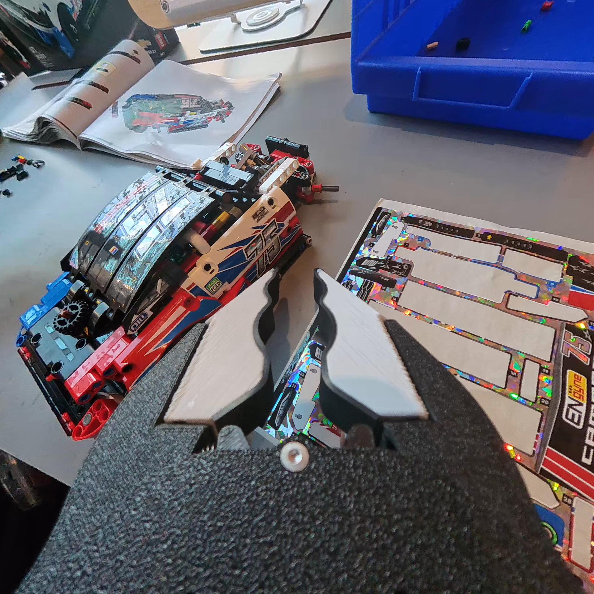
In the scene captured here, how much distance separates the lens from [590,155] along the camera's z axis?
0.624ft

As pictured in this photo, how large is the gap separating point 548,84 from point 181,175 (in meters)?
0.260

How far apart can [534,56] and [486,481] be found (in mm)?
400

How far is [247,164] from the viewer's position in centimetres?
22.3

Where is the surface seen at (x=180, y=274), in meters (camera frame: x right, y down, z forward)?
(-0.070, -0.014, 0.150)

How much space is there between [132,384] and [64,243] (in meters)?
0.249

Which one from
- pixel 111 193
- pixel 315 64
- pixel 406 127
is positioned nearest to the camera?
pixel 406 127

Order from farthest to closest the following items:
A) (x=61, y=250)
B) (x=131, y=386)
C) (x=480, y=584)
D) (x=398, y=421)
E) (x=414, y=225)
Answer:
(x=61, y=250), (x=414, y=225), (x=131, y=386), (x=398, y=421), (x=480, y=584)

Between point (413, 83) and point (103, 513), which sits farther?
point (413, 83)

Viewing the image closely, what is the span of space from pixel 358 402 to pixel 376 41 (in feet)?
1.072

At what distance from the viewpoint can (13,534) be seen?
0.727 feet

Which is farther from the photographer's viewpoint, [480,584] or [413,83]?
[413,83]

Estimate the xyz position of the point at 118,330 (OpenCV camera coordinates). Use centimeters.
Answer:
(-10.5, 2.0, 14.6)

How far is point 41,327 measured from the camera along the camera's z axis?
15.9cm

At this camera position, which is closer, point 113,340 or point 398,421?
point 398,421

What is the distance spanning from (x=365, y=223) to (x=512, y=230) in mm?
101

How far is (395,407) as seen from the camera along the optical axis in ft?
0.215

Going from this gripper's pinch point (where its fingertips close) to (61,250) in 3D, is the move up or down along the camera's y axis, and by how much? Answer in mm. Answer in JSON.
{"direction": "up", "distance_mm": 38}

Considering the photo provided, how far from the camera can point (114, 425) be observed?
0.199 ft

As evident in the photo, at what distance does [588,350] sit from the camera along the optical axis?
0.135 m

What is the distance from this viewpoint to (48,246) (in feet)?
0.942

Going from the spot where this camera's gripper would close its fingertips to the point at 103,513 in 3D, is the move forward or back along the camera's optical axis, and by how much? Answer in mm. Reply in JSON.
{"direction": "back", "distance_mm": 106}

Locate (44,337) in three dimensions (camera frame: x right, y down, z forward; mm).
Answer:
(-158, 25, 155)

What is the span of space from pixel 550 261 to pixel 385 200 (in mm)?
118

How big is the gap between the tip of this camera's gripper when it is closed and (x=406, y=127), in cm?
21.3

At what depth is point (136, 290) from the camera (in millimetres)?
137

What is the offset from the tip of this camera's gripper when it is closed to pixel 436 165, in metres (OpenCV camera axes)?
(0.123, -0.101, 0.066)
